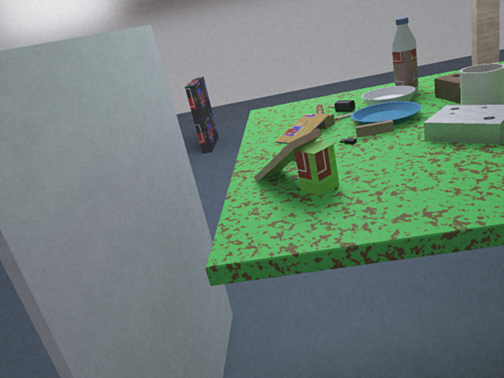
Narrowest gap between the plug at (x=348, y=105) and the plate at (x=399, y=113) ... 2.3 in
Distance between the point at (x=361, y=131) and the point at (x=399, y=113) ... 5.8 in
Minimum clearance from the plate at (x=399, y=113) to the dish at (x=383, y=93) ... 0.3 in
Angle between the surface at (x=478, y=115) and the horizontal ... 0 deg
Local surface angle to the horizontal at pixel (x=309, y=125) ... 13 deg
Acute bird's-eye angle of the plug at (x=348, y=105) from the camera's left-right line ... 43 deg
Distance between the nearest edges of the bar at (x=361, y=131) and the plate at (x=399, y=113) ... 0.3 in
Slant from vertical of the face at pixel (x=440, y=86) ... 0 deg
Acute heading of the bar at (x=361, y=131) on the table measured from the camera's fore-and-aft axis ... 80 deg
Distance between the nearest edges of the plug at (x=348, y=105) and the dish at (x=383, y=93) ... 0.8 in
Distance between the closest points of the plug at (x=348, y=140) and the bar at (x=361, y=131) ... 1.0 in
